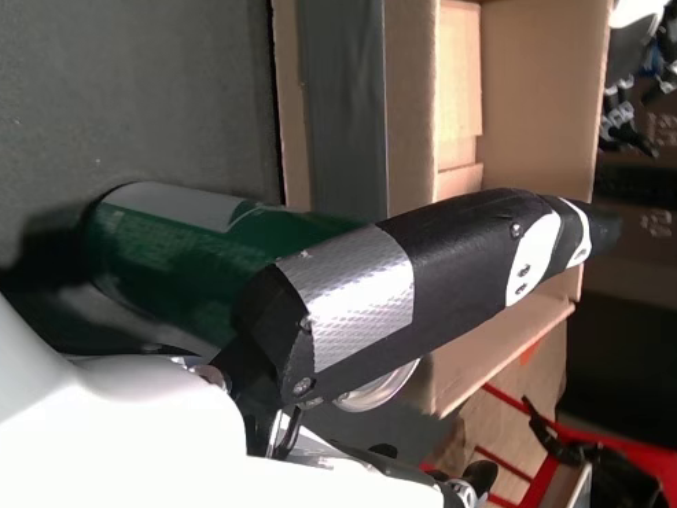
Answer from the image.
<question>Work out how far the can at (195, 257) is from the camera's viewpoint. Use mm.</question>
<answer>Roughly 165 millimeters from the viewpoint.</answer>
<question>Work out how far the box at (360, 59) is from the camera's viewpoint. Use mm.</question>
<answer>Roughly 229 millimeters from the viewpoint.</answer>
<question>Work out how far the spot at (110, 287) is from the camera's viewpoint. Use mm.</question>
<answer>Roughly 202 millimeters from the viewpoint.</answer>
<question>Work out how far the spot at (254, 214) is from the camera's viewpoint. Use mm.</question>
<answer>Roughly 166 millimeters from the viewpoint.</answer>
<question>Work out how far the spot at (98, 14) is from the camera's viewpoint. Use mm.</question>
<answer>Roughly 205 millimeters from the viewpoint.</answer>
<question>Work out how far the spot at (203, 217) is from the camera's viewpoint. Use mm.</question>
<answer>Roughly 174 millimeters from the viewpoint.</answer>
